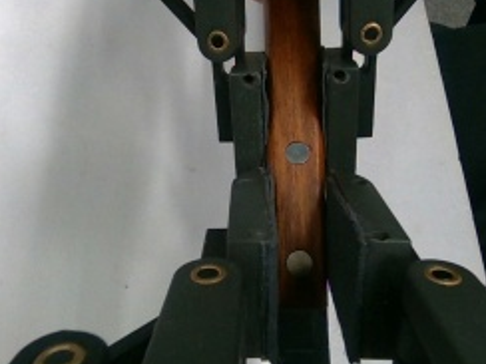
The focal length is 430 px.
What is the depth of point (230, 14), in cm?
10.1
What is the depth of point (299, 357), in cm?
8.5
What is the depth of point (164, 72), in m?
0.183
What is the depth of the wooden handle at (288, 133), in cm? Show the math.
Actual span: about 1.1 cm
Edge pixels: (269, 134), (321, 133)
Span in pixels = sqrt((321 - 269)^2 + (134 - 133)^2) = 52 px
Distance from the camera = focal length * actual span / span in pixels = 430 * 1.1 / 52 = 9.1 cm
